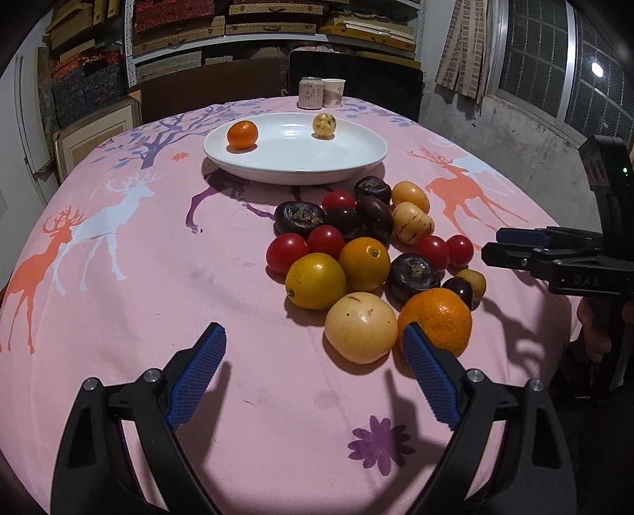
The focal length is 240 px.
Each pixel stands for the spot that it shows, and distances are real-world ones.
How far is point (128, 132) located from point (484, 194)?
85.7cm

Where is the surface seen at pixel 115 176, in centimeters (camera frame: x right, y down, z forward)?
(-33.1, -14.1, 28.8)

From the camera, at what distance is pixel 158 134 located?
419mm

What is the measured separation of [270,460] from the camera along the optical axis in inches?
3.56

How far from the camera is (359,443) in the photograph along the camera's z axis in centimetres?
9.8

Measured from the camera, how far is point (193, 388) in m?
0.074

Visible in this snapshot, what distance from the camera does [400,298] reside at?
16.3 centimetres

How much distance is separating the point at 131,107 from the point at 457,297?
156.0 cm

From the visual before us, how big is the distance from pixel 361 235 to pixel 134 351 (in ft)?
0.644

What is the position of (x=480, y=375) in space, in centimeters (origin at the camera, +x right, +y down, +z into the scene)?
(5.9, 4.0, 6.4)

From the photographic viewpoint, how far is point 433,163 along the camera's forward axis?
35.7 centimetres

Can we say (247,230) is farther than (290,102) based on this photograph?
No

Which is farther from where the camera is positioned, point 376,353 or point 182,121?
point 182,121

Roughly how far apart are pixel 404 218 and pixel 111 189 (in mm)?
390

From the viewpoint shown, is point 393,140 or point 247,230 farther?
point 393,140

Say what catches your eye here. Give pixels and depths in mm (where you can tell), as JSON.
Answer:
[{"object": "paper cup", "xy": [334, 92], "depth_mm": 551}, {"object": "orange", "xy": [436, 321], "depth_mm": 117}, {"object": "pale yellow fruit", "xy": [324, 124], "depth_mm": 352}, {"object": "drink can", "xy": [310, 92], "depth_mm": 523}, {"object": "dark chair", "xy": [356, 82], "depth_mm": 1217}, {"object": "white oval plate", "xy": [356, 158]}]

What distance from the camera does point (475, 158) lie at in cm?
40.3

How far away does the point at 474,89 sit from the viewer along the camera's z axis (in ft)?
3.076
